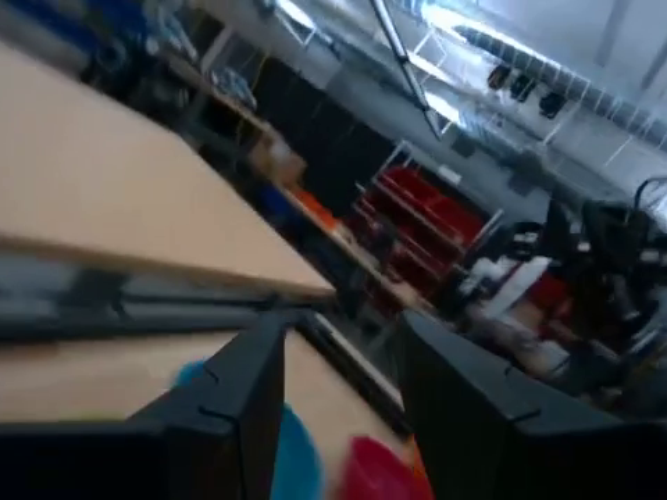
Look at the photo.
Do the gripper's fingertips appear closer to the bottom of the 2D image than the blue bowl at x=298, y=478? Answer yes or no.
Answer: No.
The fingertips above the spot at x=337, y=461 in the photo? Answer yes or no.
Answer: Yes.
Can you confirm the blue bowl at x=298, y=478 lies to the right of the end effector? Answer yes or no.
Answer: no
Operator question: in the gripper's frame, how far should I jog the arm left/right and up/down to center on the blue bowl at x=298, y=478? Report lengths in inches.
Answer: Go 0.7 inches left and 10.1 inches down.
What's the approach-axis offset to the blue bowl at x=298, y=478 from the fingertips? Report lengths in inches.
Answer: Something like 7.8 inches.
